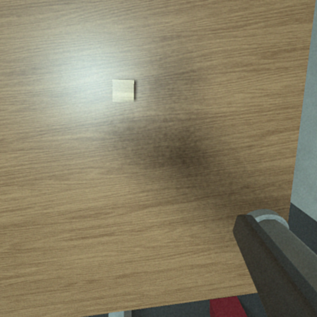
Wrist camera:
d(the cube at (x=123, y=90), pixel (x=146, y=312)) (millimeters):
1743
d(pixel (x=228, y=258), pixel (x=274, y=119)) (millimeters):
271
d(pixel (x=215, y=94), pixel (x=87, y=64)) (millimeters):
186
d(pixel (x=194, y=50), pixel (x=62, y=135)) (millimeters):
224
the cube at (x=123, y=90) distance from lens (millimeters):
282
